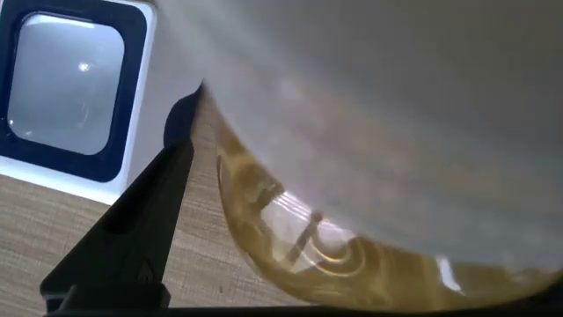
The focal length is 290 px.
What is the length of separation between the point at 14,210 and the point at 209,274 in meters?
0.16

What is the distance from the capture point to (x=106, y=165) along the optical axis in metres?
0.16

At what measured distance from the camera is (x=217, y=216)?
0.21 metres

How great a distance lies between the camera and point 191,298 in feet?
0.66

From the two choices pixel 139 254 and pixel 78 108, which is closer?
pixel 139 254

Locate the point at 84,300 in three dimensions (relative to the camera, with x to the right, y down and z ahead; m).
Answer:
(-0.042, 0.031, 0.061)

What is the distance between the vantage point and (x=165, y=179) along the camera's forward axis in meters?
0.10

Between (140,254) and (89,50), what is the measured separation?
0.14m

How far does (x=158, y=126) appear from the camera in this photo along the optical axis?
178 mm

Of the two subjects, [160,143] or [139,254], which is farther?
[160,143]

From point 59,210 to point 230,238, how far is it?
0.436ft

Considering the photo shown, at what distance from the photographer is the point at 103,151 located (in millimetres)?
161

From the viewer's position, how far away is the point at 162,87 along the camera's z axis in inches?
6.91

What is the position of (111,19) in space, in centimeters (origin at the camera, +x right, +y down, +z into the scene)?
(-9.6, -7.8, 16.2)

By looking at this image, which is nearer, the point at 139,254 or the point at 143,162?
the point at 139,254

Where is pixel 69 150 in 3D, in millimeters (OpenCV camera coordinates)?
(-121, -4, 164)

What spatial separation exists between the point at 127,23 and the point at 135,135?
0.206 feet

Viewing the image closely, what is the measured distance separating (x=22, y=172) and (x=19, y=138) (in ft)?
0.07

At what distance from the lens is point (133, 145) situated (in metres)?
0.16

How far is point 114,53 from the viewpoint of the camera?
6.43 inches

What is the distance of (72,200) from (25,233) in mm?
44
